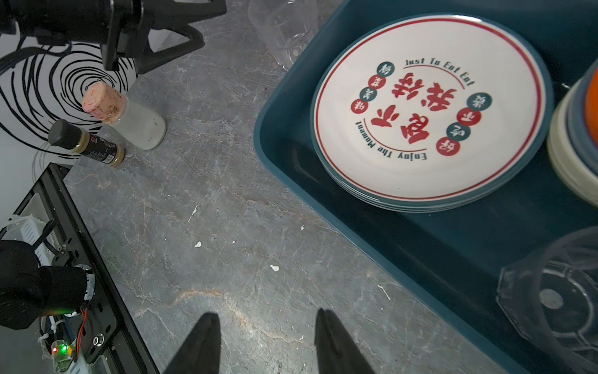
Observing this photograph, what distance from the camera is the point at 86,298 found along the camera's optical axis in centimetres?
35.0

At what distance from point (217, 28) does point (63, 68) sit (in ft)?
1.044

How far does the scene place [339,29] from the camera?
0.981ft

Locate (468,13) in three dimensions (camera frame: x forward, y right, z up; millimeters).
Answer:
(274, 166, 162)

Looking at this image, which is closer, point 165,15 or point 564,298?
point 165,15

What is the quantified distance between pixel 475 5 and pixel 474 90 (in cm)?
7.8

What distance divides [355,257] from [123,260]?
1.133ft

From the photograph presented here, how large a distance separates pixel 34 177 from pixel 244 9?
0.563 metres

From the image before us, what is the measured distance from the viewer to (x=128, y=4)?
0.158 meters

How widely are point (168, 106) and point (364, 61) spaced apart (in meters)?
0.343

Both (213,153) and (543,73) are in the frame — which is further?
(213,153)

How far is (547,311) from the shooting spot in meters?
0.232

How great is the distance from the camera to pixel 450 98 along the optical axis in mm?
272

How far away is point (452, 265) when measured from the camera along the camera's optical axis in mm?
258

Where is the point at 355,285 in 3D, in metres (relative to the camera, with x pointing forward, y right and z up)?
(0.279, 0.055, -0.093)

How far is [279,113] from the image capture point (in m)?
0.297

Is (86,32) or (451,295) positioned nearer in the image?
(86,32)

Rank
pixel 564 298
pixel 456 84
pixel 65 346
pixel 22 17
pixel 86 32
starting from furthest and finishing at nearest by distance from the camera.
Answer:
pixel 65 346 → pixel 456 84 → pixel 564 298 → pixel 86 32 → pixel 22 17

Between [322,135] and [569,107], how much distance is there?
0.183 m

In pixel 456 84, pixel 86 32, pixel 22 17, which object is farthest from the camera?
pixel 456 84

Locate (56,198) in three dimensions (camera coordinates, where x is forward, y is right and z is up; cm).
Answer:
(46.4, -49.3, -2.2)

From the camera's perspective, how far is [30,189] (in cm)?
50.0

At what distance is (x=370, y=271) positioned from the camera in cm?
27.8
